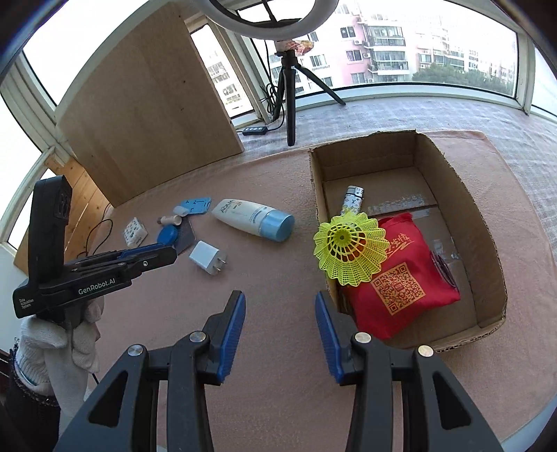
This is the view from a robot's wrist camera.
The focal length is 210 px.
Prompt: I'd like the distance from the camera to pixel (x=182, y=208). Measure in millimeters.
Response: approximately 383 millimeters

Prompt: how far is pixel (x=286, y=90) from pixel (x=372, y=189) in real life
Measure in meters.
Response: approximately 0.252 meters

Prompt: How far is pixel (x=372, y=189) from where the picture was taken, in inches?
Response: approximately 10.8 inches

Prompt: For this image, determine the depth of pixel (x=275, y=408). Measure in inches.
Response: approximately 7.2 inches

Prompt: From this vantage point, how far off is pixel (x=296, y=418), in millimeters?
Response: approximately 169 millimeters

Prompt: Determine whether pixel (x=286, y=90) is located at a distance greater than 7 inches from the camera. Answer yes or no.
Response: yes

